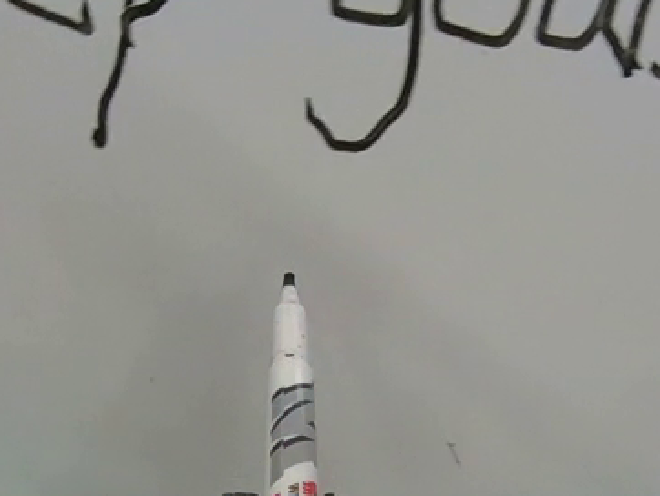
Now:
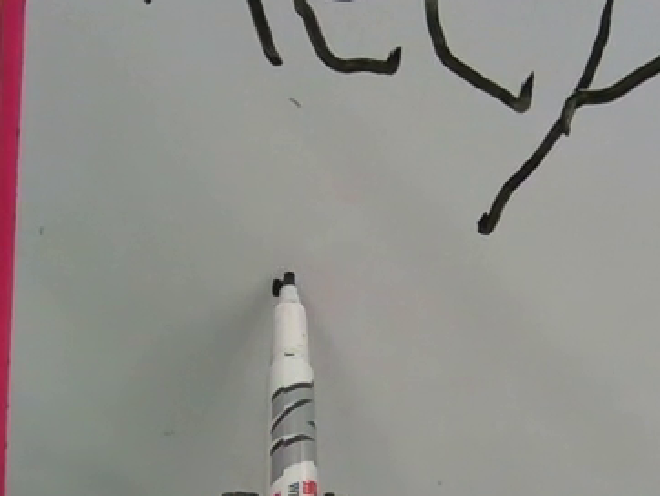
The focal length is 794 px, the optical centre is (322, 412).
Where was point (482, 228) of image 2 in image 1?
[97, 142]
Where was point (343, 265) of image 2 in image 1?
[0, 194]
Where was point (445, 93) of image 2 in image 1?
[23, 30]
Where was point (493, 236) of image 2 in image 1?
[108, 146]
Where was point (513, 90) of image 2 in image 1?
[75, 16]
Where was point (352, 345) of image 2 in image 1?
[35, 265]
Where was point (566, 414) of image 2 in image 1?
[231, 298]
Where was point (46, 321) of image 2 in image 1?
out of view
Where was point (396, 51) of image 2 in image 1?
out of view
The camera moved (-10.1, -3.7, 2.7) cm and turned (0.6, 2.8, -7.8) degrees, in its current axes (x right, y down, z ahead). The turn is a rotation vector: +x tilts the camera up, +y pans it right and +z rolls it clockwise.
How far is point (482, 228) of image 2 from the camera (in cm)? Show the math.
Match in image 1: (97, 142)
Lens distortion: small
Corrected for the turn = (97, 142) rotated by (-0.6, -2.8, 7.8) degrees = (94, 117)
Shift in x = 94 - 482 = -388 px
Pixels from centre = 94 - 322 = -228 px
Depth = (focal length × move right - pixels from centre × move ahead) / shift = (794 × (-10.1) - (-228) × 2.7) / (-388) = (-8019.4 - (-615.6)) / (-388) = -7403.8 / (-388) = 19.1 cm
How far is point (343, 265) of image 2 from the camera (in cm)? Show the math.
Match in image 1: (0, 194)
Lens distortion: small
Corrected for the turn = (0, 194) rotated by (-0.6, -2.8, 7.8) degrees = (-12, 154)
Shift in x = -12 - 343 = -355 px
Pixels from centre = -12 - 322 = -334 px
Depth = (focal length × move right - pixels from centre × move ahead) / shift = (794 × (-10.1) - (-334) × 2.7) / (-355) = (-8019.4 - (-901.8)) / (-355) = -7117.6 / (-355) = 20.0 cm
